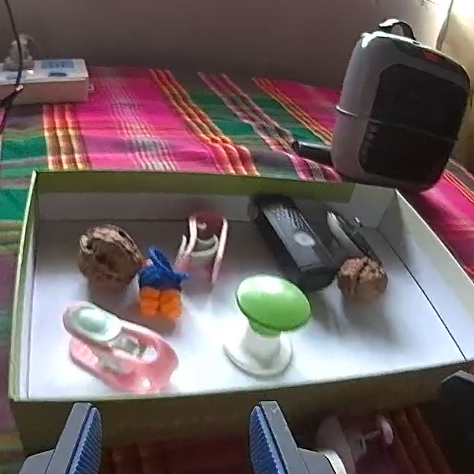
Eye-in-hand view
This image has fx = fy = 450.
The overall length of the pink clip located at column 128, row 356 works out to 4.6 centimetres.
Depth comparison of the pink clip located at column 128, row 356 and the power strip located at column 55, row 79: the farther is the power strip.
